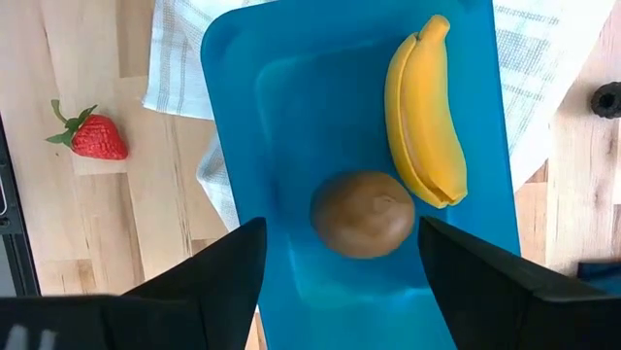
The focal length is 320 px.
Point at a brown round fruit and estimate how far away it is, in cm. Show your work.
Position in the image: (364, 214)
Edge pixels: (312, 214), (413, 214)
Apparent size = 413 - 312 = 101 px
Actual size ~ 5.2 cm
Distance = focal length * actual size / apparent size = 320 * 5.2 / 101 = 16.5 cm
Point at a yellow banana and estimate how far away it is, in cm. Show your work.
Position in the image: (427, 117)
Edge pixels: (412, 33), (432, 205)
Apparent size = sqrt((432 - 412)**2 + (205 - 33)**2) = 173 px
Actual size ~ 9.1 cm
Distance = focal length * actual size / apparent size = 320 * 9.1 / 173 = 16.8 cm
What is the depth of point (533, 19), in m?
0.177
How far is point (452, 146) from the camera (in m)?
0.166
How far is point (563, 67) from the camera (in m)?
0.182
